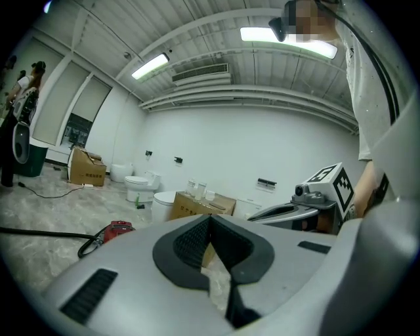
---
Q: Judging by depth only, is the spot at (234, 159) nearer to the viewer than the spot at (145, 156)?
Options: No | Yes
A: Yes
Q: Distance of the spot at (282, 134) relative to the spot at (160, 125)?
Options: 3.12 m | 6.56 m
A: 3.12 m
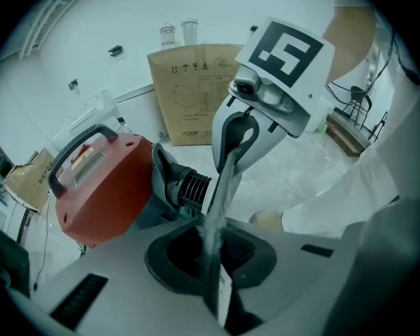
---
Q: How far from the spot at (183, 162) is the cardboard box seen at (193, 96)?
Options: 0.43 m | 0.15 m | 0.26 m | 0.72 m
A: 0.43 m
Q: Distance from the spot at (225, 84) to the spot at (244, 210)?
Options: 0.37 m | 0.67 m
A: 0.67 m
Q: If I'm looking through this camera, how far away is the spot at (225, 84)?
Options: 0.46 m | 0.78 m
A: 0.46 m
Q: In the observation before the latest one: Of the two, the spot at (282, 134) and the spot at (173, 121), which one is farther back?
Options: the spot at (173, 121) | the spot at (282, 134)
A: the spot at (173, 121)
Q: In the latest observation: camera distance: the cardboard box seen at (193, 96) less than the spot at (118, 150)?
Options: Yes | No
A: No
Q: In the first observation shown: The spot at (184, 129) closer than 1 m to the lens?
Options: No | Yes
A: No
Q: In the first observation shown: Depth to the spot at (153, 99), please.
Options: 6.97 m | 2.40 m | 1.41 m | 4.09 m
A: 2.40 m
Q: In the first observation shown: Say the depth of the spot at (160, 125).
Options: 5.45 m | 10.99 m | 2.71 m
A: 2.71 m
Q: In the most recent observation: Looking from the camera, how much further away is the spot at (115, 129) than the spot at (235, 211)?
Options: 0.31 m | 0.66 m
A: 0.66 m
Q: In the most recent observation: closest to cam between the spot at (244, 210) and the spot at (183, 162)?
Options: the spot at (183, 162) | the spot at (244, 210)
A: the spot at (244, 210)
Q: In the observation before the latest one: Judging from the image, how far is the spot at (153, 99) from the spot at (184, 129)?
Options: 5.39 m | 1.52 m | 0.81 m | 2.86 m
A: 1.52 m
